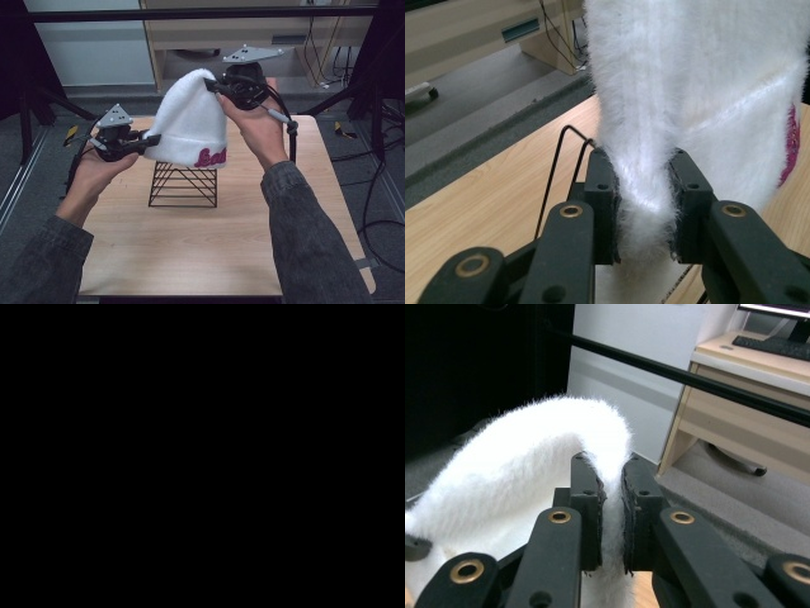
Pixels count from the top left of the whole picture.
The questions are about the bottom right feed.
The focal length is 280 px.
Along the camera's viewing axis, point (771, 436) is 122.2 centimeters out.
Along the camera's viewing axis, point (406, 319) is 109.3 centimeters out.
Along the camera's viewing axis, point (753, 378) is 111.9 centimeters out.
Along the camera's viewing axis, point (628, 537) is 8.7 centimeters out.
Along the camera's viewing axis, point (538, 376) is 144.2 centimeters out.
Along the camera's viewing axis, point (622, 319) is 131.9 centimeters out.
